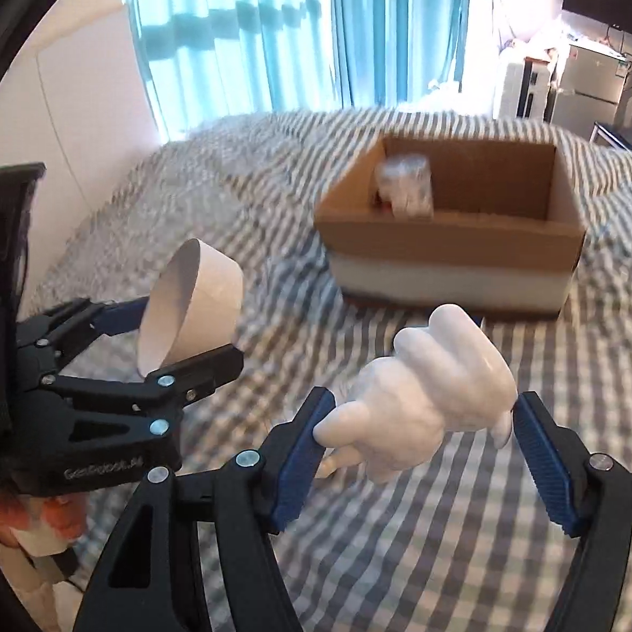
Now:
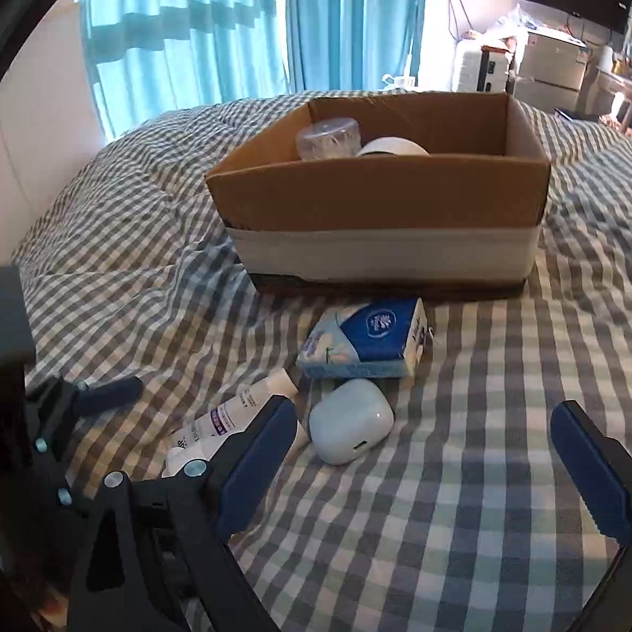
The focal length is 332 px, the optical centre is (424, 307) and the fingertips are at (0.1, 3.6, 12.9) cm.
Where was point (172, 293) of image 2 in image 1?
[265, 299]
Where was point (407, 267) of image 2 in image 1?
[471, 294]
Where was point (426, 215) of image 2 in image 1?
[492, 262]
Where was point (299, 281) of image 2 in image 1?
[385, 299]
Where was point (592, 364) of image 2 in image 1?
[602, 378]
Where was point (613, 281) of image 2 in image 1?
[628, 313]
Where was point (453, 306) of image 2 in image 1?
[506, 325]
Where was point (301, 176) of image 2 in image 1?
[393, 227]
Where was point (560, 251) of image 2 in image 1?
[589, 283]
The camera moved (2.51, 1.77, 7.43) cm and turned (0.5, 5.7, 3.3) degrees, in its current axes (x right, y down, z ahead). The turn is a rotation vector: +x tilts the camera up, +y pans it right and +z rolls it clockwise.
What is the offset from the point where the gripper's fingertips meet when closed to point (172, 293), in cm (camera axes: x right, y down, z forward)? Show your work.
Match in image 1: (265, 299)
Lens distortion: too large to triangulate
Depth ≈ 24.1 cm
Right of the camera ≈ -23.3 cm
Down from the camera ≈ -1.2 cm
Offset = (right, down, depth) − fingertips = (-23.3, -1.2, 24.1) − (0.1, 3.6, 12.9) = (-23.4, -4.8, 11.2) cm
Between the fingers? no
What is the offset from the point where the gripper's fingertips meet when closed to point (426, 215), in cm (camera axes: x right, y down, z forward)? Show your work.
Match in image 1: (492, 262)
Lens distortion: small
With the camera's turn undone = (492, 262) rotated by (-0.5, -5.7, -3.3) degrees = (456, 263)
Parallax in y = 263 − 215 = 48 px
Pixels from centre = 263 − 307 = -44 px
Depth = (focal length × move down − pixels from centre × move ahead) ÷ parallax = (332 × 1.77 − (-44) × 7.43) ÷ 48 = (587.64 − (-326.92)) ÷ 48 = 914.56 ÷ 48 = 19.1 cm
Right of the camera = (x − centre x) × depth ÷ focal length = (426 − 424) × 19.1 ÷ 332 = 0.1 cm
Down from the camera = (y − centre y) × depth ÷ focal length = (215 − 307) × 19.1 ÷ 332 = -5.3 cm
Offset = (right, down, depth) − fingertips = (0.1, -5.3, 19.1) − (0.1, 3.6, 12.9) = (0.0, -8.9, 6.2) cm
Between the fingers? no
